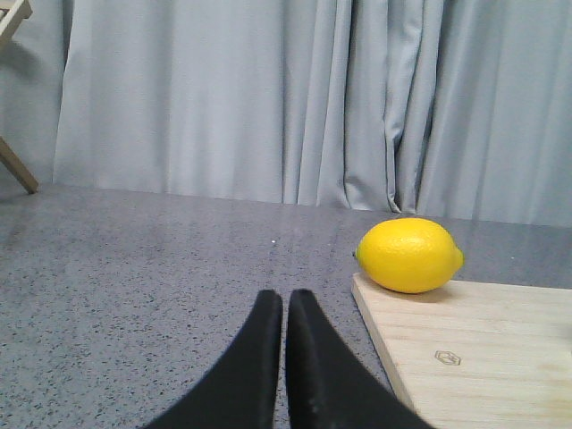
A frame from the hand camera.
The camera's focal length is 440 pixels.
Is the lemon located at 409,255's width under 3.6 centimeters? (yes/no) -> No.
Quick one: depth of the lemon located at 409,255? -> About 14.6 inches.
